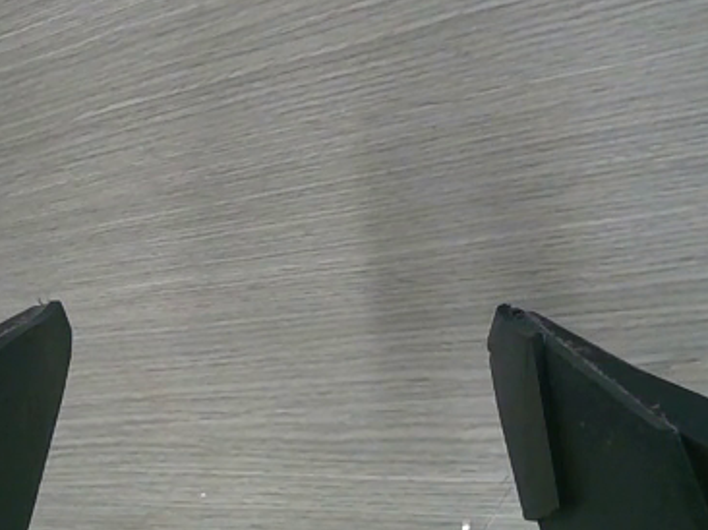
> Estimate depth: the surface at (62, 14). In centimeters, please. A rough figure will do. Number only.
35
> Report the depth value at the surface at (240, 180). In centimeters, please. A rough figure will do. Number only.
31
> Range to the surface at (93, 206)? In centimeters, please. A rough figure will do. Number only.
34
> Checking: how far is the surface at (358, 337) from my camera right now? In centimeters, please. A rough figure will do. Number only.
29
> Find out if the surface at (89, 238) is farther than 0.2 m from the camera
yes
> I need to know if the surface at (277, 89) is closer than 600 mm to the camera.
yes
